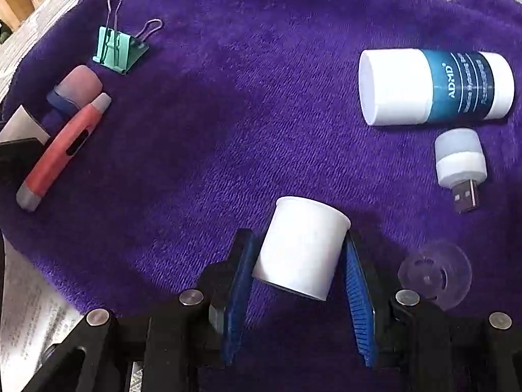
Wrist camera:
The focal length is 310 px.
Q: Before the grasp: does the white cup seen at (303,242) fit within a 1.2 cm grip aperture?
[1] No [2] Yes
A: [1] No
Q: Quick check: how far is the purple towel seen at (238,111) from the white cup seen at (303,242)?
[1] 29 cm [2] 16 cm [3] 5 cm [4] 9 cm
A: [4] 9 cm
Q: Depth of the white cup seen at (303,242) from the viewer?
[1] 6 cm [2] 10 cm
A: [2] 10 cm
